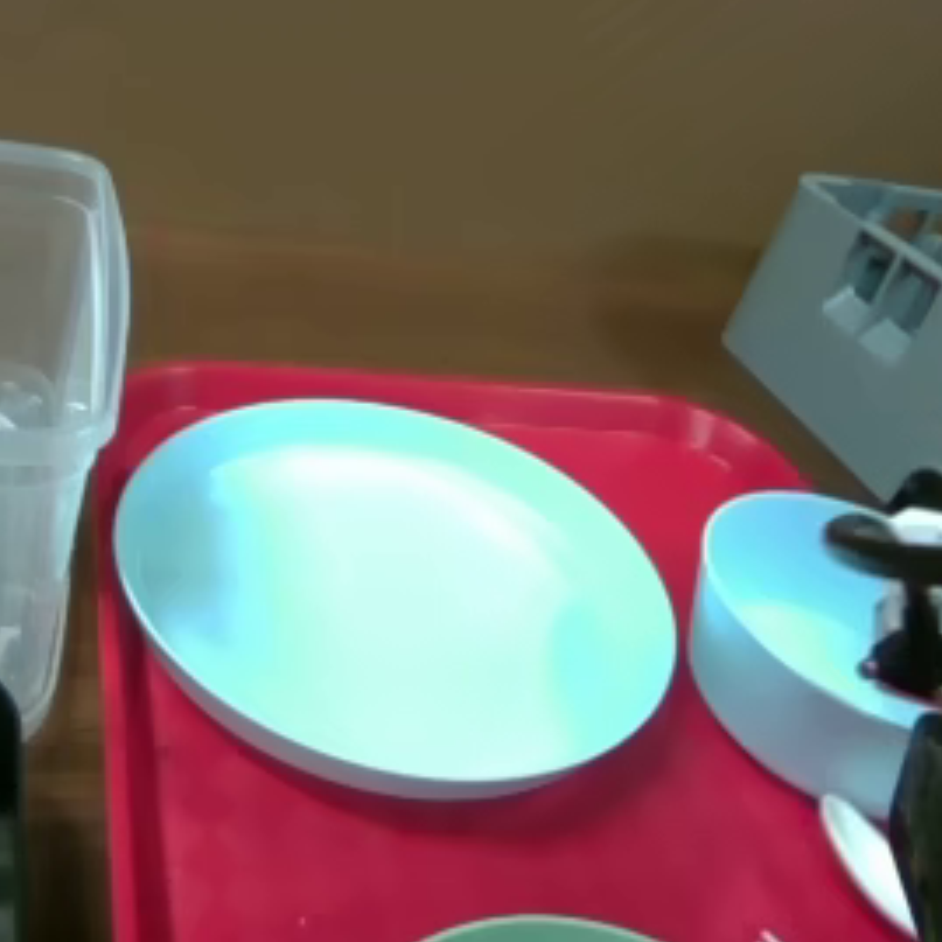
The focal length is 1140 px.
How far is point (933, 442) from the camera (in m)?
0.497
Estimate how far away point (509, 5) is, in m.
0.600
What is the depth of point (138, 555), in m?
0.364
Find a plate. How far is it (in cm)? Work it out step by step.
Pixel: (400, 600)
Endpoints: (121, 510), (663, 690)
Apparent size = sqrt((663 - 121)**2 + (690 - 510)**2) = 571 px
Actual size ~ 18.1 cm
Distance from the camera = focal length * actual size / apparent size = 1140 * 18.1 / 571 = 36.1 cm
